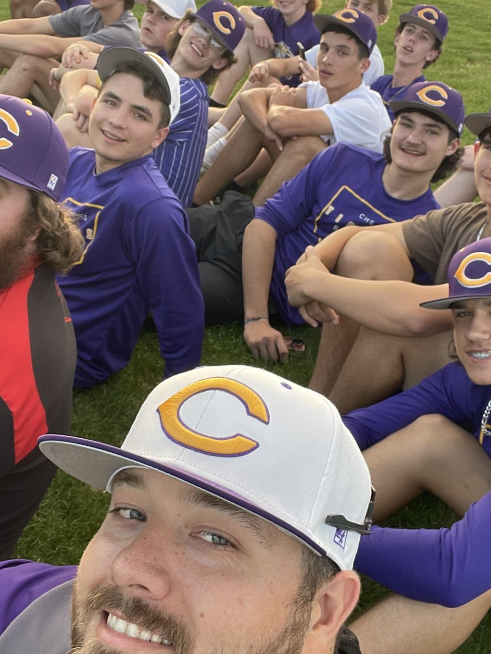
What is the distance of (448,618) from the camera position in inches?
98.6

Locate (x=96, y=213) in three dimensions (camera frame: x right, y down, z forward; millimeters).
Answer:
(-724, -555, 3672)

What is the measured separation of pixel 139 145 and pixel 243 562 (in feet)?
9.49

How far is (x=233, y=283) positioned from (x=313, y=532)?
345 cm

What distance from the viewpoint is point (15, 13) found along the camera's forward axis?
800cm

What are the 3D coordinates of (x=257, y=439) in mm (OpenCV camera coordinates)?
(20, 185, 1274)

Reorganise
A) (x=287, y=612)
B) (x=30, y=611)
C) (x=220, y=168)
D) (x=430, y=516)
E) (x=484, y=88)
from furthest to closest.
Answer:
(x=484, y=88)
(x=220, y=168)
(x=430, y=516)
(x=30, y=611)
(x=287, y=612)

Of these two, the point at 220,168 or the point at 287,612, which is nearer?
the point at 287,612

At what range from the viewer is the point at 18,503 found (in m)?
2.38

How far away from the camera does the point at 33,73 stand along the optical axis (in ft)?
20.2

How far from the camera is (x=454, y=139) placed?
4164 mm

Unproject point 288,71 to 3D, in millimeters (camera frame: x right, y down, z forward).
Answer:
(363, -2142, 6236)

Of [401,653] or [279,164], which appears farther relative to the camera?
[279,164]

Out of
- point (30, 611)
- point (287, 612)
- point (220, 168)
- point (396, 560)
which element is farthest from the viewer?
point (220, 168)

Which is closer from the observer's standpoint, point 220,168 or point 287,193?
point 287,193

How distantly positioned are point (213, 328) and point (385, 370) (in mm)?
1394

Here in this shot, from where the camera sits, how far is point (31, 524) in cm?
307

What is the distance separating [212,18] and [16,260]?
3446 millimetres

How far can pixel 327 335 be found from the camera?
3878 mm

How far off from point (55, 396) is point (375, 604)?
130 cm

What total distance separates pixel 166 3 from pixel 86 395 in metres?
3.58

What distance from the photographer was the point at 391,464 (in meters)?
2.93

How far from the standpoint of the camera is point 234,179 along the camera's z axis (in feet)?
19.6
